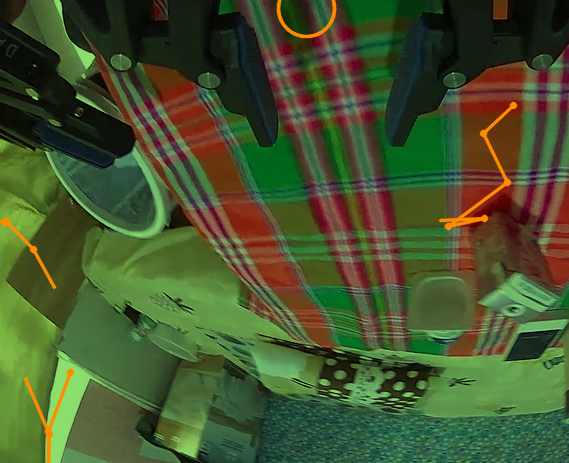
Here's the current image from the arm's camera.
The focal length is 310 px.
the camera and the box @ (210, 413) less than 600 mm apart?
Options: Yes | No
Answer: No
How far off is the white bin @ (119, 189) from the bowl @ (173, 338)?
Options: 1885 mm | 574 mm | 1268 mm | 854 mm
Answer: 854 mm
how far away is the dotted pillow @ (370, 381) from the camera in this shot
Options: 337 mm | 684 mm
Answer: 684 mm
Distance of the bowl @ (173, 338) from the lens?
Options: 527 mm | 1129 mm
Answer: 1129 mm
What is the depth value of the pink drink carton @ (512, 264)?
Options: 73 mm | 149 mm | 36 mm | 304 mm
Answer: 149 mm
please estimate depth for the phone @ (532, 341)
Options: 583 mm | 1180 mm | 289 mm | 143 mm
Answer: 289 mm
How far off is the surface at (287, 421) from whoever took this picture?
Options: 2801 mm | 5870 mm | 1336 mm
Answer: 1336 mm
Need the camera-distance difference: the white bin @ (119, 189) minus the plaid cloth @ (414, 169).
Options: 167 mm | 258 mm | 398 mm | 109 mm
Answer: 258 mm
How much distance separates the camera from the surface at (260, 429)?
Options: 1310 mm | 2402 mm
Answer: 1310 mm
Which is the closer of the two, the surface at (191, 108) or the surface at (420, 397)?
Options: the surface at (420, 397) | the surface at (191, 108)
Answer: the surface at (191, 108)
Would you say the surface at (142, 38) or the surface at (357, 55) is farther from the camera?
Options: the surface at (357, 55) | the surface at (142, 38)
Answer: the surface at (357, 55)
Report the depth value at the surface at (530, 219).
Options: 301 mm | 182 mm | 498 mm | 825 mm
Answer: 182 mm
